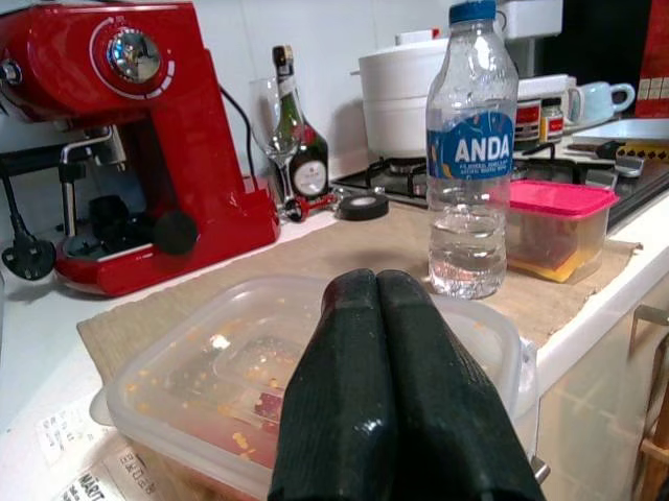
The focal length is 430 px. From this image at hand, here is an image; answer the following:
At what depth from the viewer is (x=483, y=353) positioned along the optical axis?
0.660 ft

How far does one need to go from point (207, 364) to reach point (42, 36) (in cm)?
33.8

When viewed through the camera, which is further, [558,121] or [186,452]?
[558,121]

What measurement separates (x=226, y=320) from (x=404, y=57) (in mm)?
505

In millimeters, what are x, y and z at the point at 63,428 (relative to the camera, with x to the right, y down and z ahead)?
(-180, 116, 273)

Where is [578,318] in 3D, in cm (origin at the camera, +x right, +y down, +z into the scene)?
(17.9, 5.2, 31.7)

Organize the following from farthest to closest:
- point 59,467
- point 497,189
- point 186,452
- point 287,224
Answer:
point 287,224, point 497,189, point 59,467, point 186,452

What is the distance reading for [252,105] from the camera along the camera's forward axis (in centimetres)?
66.6

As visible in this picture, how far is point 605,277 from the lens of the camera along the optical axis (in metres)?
0.35

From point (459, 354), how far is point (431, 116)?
0.27m

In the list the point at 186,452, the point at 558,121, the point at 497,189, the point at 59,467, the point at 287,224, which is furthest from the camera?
the point at 558,121

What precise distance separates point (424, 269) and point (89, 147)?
14.73 inches

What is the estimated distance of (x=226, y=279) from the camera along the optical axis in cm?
45.5

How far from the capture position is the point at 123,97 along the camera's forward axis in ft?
1.36

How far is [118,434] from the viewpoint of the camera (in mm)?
258

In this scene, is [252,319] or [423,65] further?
[423,65]

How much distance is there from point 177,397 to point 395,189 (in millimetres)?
493

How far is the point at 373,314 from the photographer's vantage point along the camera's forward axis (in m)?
0.07

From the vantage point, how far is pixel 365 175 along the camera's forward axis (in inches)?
28.39

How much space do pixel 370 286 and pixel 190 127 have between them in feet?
1.42

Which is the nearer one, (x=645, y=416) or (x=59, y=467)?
(x=59, y=467)

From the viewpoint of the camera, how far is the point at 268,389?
0.795 feet

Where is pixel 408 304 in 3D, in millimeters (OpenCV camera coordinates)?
(12, 10, 77)
